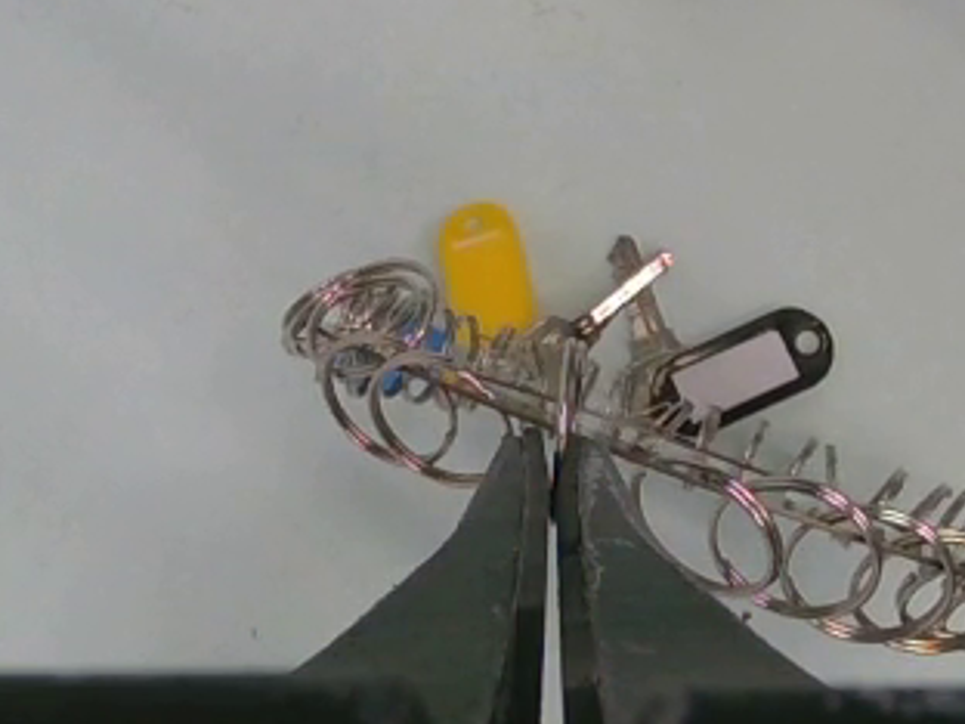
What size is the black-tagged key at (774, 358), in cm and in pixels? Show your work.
Physical size ~ 4.4 cm
Opposite edges: (672, 402), (831, 334)
Size in pixels = sqrt((831 - 672)**2 + (402 - 334)**2) = 173 px
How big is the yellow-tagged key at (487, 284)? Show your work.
Physical size ~ 3.5 cm
Opposite edges: (473, 204), (496, 332)
Size in pixels = sqrt((496 - 473)**2 + (332 - 204)**2) = 130 px
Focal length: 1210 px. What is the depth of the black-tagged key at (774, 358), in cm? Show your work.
Distance from the camera = focal length * physical size / size in pixels = 1210 * 4.4 / 173 = 30.8 cm
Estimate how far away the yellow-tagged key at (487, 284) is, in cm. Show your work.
Distance from the camera = focal length * physical size / size in pixels = 1210 * 3.5 / 130 = 32.6 cm
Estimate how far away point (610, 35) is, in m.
0.329
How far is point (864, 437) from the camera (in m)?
0.303
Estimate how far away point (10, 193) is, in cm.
35.9
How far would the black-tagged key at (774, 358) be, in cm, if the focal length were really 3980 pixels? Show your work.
Distance from the camera = focal length * physical size / size in pixels = 3980 * 4.4 / 173 = 101.2 cm
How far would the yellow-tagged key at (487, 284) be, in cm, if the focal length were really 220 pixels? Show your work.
Distance from the camera = focal length * physical size / size in pixels = 220 * 3.5 / 130 = 5.9 cm
